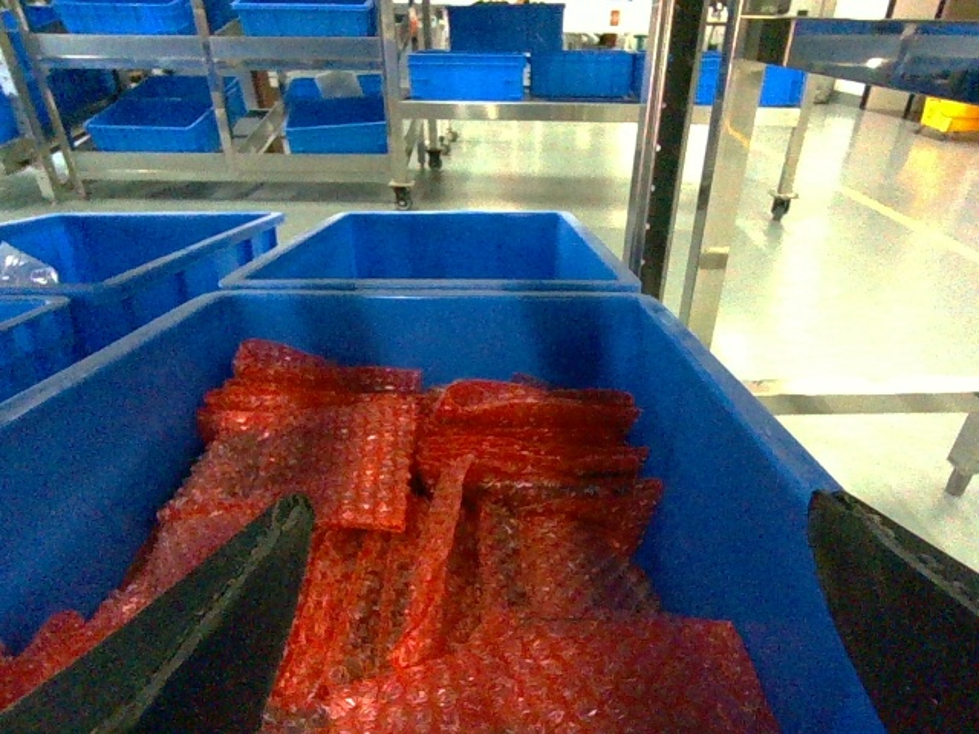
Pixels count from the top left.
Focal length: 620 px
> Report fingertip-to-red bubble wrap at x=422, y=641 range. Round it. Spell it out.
seven inches
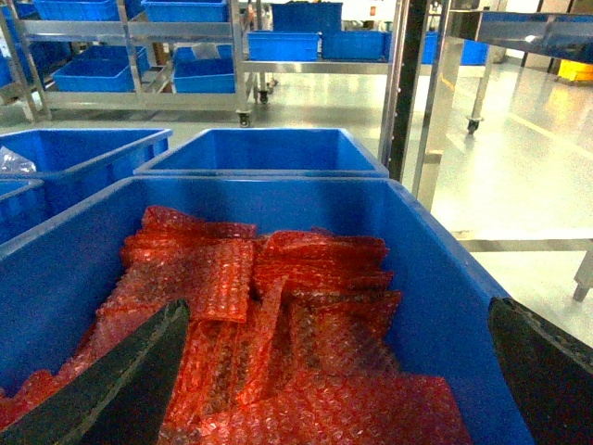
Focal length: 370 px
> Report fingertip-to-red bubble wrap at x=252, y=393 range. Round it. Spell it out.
seven inches
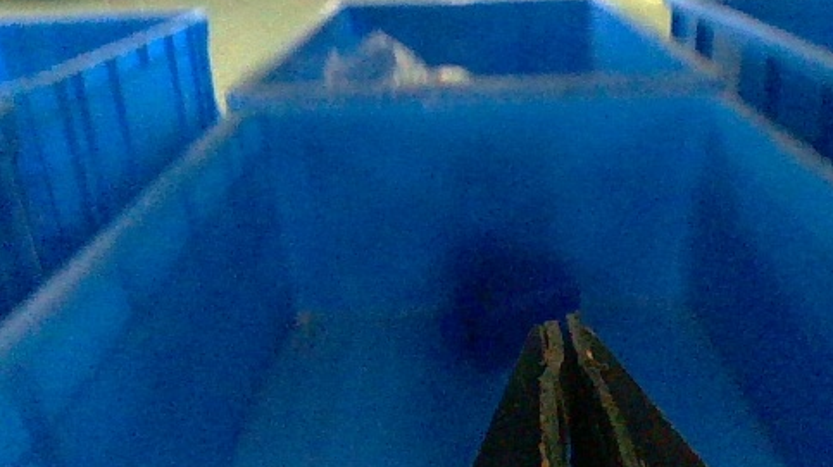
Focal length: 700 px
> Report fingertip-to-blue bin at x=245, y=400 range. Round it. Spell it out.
fourteen inches
